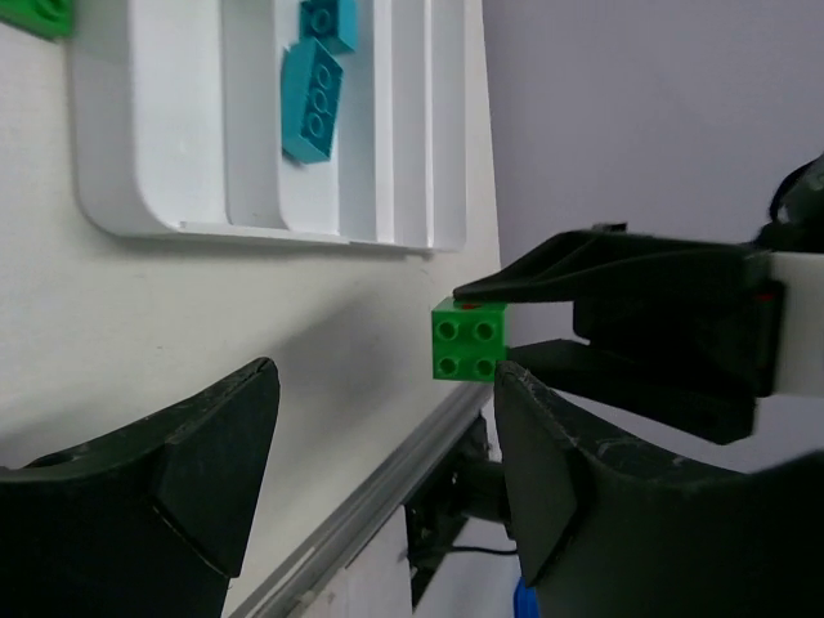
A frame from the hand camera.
<question>left or right: which way does the white tray at [175, 77] go to reach the green brick at [468, 328]?</question>
<answer>Right</answer>
<question>Which way in the image, up or down, should the robot move the green brick at [468, 328] to put it at the white tray at [175, 77]?</question>
<answer>Up</answer>
<question>Quick check: if the gripper pushes 10 cm straight ahead, do the fingertips go beyond the white tray at [175, 77]? Yes or no?</question>
<answer>No</answer>
